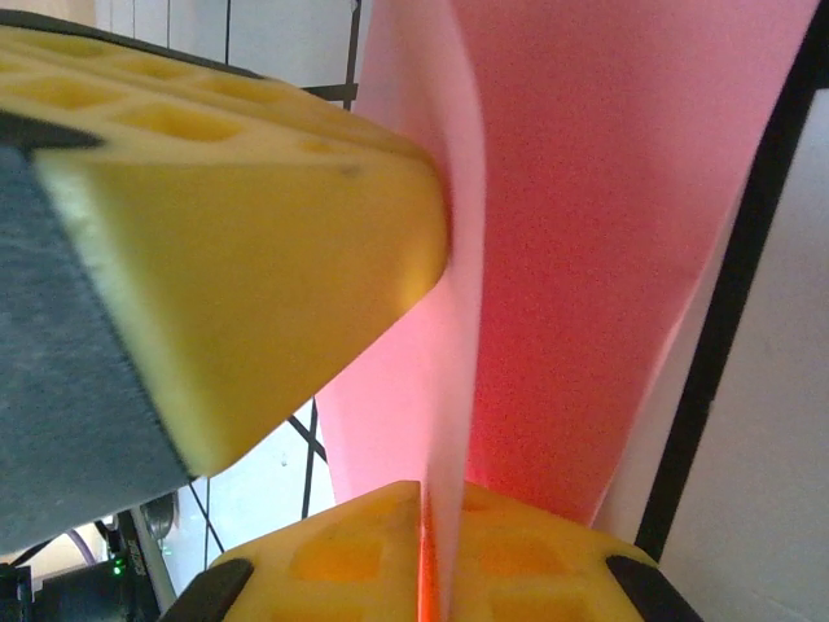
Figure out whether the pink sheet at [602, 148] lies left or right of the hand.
Right, that's it.
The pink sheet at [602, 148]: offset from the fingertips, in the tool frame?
You'd move 26 mm right, 61 mm up and 10 mm forward.
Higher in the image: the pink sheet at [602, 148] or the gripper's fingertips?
The pink sheet at [602, 148] is higher in the image.
